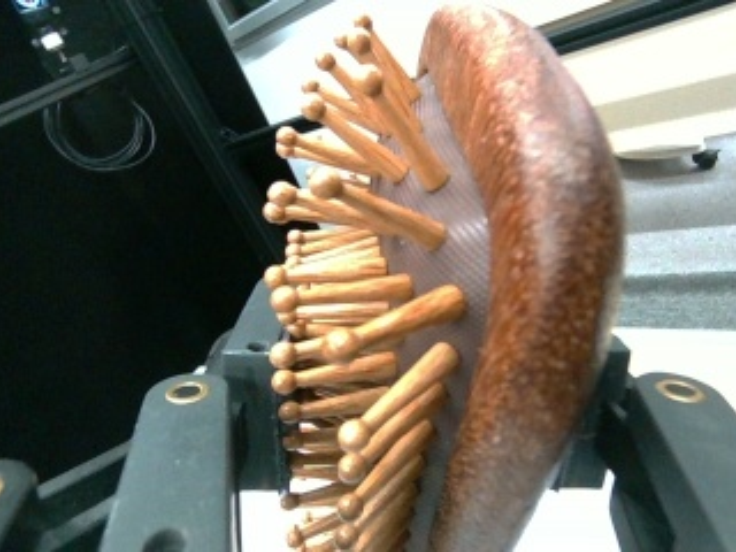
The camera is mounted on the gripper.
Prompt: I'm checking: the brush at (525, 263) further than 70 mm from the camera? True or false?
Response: False.

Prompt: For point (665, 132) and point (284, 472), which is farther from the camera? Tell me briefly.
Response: Measured from the camera, the farther of point (665, 132) and point (284, 472) is point (665, 132).

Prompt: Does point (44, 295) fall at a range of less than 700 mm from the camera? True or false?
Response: False.

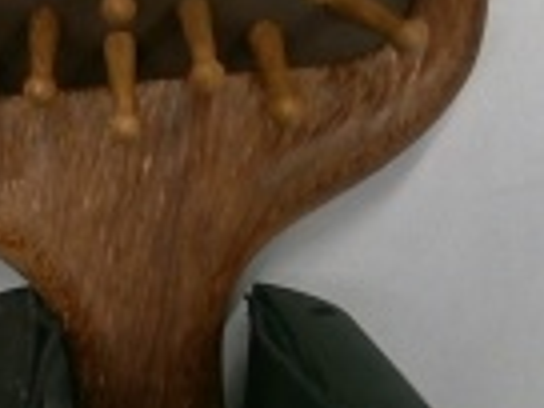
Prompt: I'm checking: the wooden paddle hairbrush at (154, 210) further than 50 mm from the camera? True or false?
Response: True.

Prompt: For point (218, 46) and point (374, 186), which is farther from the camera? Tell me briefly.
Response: Measured from the camera, the farther of point (218, 46) and point (374, 186) is point (374, 186).

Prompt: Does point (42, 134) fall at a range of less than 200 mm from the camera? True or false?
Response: True.

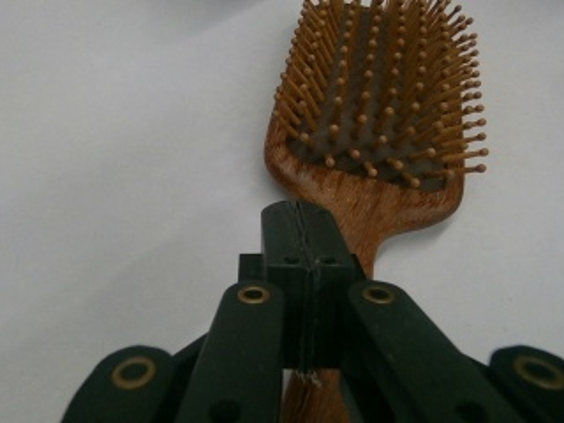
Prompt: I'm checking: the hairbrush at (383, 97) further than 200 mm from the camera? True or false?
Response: False.

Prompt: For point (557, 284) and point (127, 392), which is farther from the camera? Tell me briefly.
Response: Measured from the camera, the farther of point (557, 284) and point (127, 392) is point (557, 284).

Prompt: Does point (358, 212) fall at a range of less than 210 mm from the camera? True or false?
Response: True.

